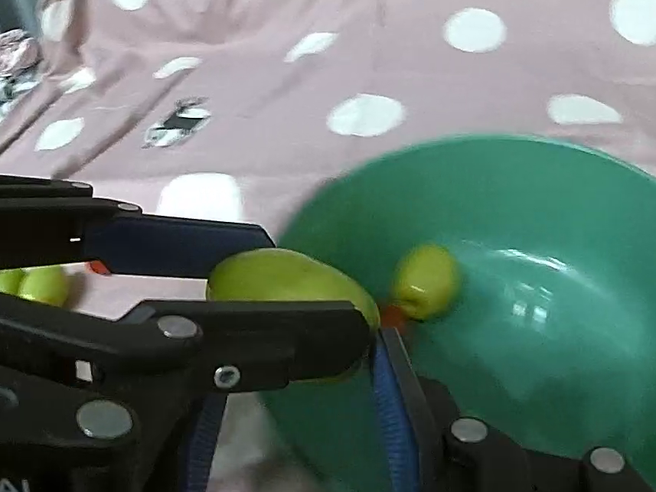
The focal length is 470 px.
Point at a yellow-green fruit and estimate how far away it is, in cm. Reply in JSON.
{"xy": [426, 276], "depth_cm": 23.5}
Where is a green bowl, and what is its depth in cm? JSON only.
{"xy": [601, 317], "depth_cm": 21.2}
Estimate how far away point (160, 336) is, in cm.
7.4
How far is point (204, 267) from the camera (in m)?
0.144
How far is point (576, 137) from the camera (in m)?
0.324
